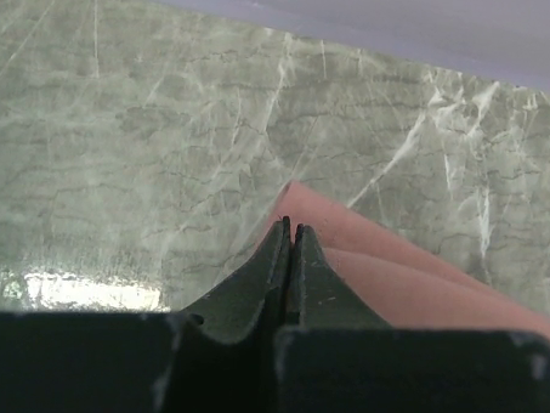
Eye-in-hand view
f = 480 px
The spot at pixel (227, 201) and the spot at pixel (332, 311) differ in depth, and the closer of them is the spot at pixel (332, 311).
In the depth comparison of the spot at pixel (12, 382) and the spot at pixel (334, 30), the closer one is the spot at pixel (12, 382).
The spot at pixel (391, 106) has a depth from the camera of 22 cm.
The spot at pixel (315, 83) appears at a camera distance of 21 cm.
In this image, the depth of the spot at pixel (222, 112) is roughly 20 cm.
